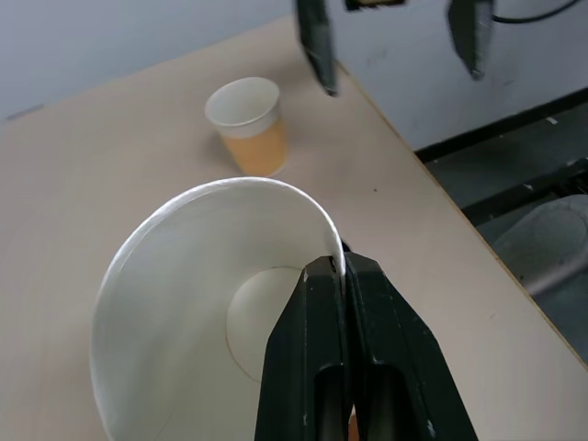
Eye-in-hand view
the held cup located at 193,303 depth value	5.3 in
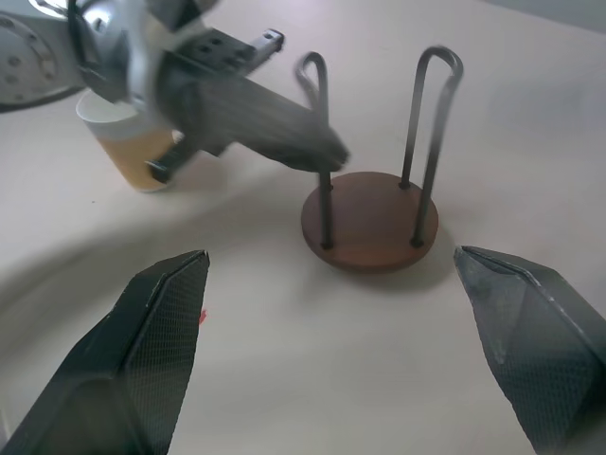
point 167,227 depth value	13.1 in
